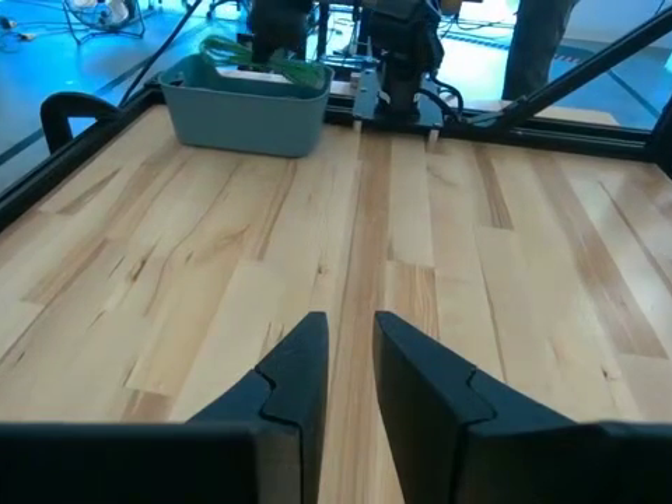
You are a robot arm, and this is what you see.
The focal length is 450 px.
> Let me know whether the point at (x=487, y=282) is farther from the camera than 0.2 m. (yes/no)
Yes
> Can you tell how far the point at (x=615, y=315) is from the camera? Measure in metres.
Estimated at 0.403 m.
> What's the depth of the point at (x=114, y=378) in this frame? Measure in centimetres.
Around 30.5 cm.
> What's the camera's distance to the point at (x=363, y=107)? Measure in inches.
25.8 in.
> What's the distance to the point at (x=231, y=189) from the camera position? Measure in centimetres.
Approximately 51.4 cm.
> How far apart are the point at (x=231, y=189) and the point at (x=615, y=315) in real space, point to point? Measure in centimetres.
That's roughly 39.9 cm.
